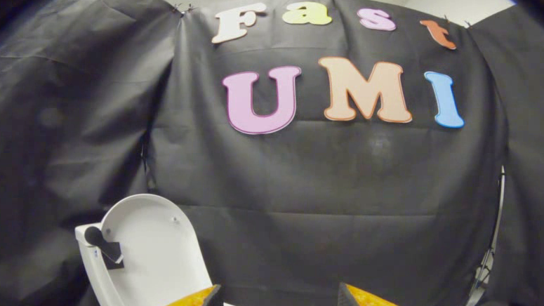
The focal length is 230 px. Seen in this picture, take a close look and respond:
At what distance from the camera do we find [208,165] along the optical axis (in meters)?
0.881

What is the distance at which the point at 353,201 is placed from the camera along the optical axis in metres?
0.724

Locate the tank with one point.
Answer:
(93,276)

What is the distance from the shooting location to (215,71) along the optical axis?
946 mm

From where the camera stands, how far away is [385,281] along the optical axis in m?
0.643

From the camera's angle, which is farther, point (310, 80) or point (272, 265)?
point (310, 80)

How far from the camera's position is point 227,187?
33.19 inches

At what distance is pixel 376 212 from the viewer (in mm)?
698

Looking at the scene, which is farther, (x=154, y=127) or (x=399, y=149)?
(x=154, y=127)

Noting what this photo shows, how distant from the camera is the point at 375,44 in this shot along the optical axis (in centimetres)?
79.8

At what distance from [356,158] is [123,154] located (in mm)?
861

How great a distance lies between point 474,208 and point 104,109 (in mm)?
1503

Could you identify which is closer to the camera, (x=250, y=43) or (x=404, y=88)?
(x=404, y=88)

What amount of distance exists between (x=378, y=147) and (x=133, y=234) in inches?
32.19

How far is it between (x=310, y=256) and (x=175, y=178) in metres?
0.642

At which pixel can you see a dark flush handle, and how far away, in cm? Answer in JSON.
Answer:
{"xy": [103, 243], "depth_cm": 39.6}

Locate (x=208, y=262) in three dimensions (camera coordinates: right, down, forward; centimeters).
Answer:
(-26.8, 48.7, 79.9)

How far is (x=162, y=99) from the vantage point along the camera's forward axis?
3.159ft

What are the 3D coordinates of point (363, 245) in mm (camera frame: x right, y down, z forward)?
(319, 354, 685)
